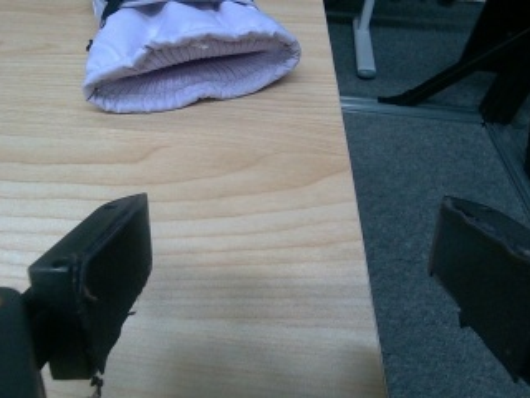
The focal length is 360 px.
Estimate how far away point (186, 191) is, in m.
0.159
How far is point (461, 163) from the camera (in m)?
1.090
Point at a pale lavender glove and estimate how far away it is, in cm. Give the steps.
Location: (181, 52)
Edge pixels: (88, 56), (298, 56)
Apparent span = 298 − 88 = 210 px
Physical span ≈ 11.3 cm
Distance = focal length × physical span / apparent span = 360 × 11.3 / 210 = 19.4 cm
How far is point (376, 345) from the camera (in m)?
0.116
